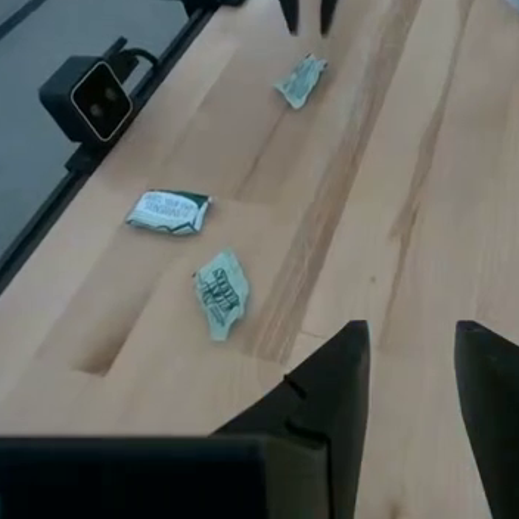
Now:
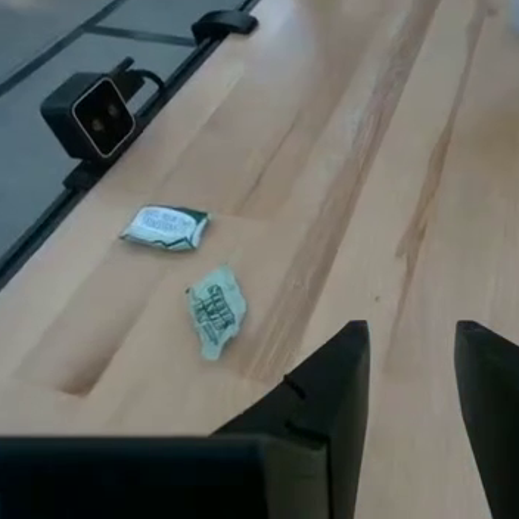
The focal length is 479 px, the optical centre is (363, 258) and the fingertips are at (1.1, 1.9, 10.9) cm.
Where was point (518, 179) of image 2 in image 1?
[507, 158]
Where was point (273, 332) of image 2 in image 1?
[275, 312]
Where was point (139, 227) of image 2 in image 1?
[143, 212]
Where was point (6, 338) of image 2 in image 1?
[26, 320]
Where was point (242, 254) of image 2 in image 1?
[244, 237]
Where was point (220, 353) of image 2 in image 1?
[227, 333]
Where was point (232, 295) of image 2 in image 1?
[235, 278]
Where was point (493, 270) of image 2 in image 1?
[482, 250]
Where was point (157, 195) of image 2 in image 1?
[158, 178]
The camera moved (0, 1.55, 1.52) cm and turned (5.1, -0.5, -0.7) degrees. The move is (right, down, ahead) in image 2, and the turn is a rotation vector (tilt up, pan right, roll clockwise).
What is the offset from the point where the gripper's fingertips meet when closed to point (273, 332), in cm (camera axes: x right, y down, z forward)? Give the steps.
In image 1: (275, 312)
Lens distortion: small
With the camera's turn undone = (275, 312) rotated by (-5.1, 0.5, 0.7) degrees = (277, 355)
Disparity in y = 355 − 332 = 23 px
Pixels from centre = 355 − 258 = 97 px
Depth = (focal length × move down − pixels from centre × move ahead) / disparity = (479 × 1.55 − 97 × 1.52) / 23 = (742.45 − 147.44) / 23 = 595.01 / 23 = 25.9 cm
Right of the camera = (x − centre x) × depth / focal length = (273 − 363) × 25.9 / 479 = -4.9 cm
Down from the camera = (y − centre y) × depth / focal length = (332 − 258) × 25.9 / 479 = 4.0 cm
From the fingertips = (right, down, depth) − fingertips = (-4.9, 4.0, 25.9) − (1.1, 1.9, 10.9) = (-6.0, 2.1, 15.0) cm
Between the fingers? no
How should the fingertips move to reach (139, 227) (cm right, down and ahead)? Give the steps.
In image 1: (143, 212)
Lens distortion: small
With the camera's turn undone = (143, 212) rotated by (-5.1, 0.5, 0.7) degrees = (149, 252)
Disparity in y = 252 − 227 = 25 px
Pixels from centre = 252 − 258 = -6 px
Depth = (focal length × move down − pixels from centre × move ahead) / disparity = (479 × 1.55 − (-6) × 1.52) / 25 = (742.45 − (-9.12)) / 25 = 751.57 / 25 = 30.1 cm
Right of the camera = (x − centre x) × depth / focal length = (139 − 363) × 30.1 / 479 = -14.1 cm
Down from the camera = (y − centre y) × depth / focal length = (227 − 258) × 30.1 / 479 = -1.9 cm
From the fingertips = (right, down, depth) − fingertips = (-14.1, -1.9, 30.1) − (1.1, 1.9, 10.9) = (-15.2, -3.8, 19.2) cm
Between the fingers? no
